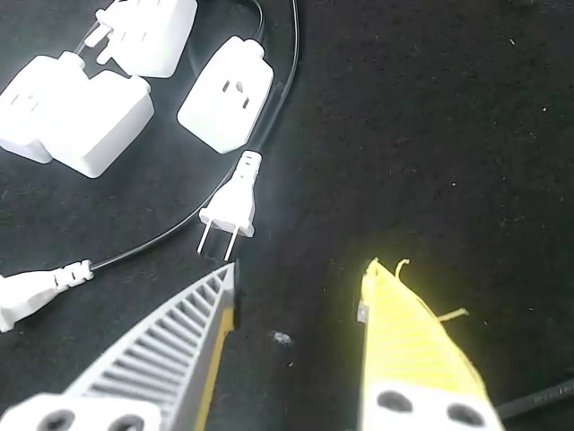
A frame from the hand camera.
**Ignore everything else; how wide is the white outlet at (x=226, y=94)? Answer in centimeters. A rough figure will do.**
It's about 3 cm across.

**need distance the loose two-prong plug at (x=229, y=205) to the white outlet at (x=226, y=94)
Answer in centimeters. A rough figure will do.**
Somewhere around 5 cm.

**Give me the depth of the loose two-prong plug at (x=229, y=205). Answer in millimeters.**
Close to 177 mm.

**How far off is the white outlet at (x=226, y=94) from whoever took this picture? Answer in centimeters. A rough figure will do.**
It's roughly 18 cm from the lens.

